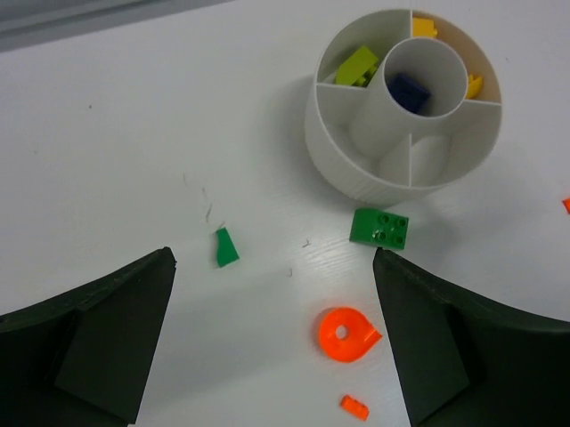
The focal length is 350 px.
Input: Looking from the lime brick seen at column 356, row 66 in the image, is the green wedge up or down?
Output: Down
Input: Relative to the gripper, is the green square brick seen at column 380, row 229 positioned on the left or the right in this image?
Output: Right
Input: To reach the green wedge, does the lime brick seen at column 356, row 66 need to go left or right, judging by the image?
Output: Left
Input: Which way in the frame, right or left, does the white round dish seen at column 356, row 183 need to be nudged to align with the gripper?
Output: Left
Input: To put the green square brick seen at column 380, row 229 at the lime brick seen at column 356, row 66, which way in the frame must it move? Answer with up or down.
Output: Up
